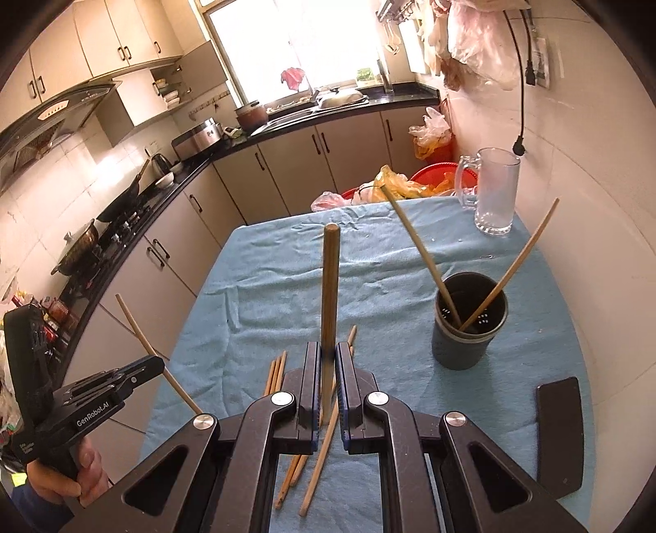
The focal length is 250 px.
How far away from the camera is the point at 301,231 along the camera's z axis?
1.818 feet

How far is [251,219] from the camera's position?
173.9 centimetres

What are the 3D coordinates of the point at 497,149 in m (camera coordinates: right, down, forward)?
(0.311, -0.240, 0.322)

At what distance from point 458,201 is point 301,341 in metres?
0.440

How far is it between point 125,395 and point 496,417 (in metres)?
0.374

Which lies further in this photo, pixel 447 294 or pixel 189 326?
pixel 189 326

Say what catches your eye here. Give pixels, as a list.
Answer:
- black phone [560, 431]
- cup [470, 328]
- glass mug [494, 191]

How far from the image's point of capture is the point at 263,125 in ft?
4.835

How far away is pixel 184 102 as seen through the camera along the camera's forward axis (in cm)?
136.6

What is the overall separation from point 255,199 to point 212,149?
1.597 feet

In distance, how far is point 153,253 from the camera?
0.971 meters

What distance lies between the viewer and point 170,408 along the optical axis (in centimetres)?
33.7

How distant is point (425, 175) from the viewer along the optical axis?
825 millimetres

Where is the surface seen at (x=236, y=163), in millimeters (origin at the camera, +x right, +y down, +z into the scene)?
(-547, -762, 1392)

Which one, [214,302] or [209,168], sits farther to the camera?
[209,168]

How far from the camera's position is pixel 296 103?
1.503 metres

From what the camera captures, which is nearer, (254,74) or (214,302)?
(214,302)

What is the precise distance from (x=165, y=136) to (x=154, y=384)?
1842 mm
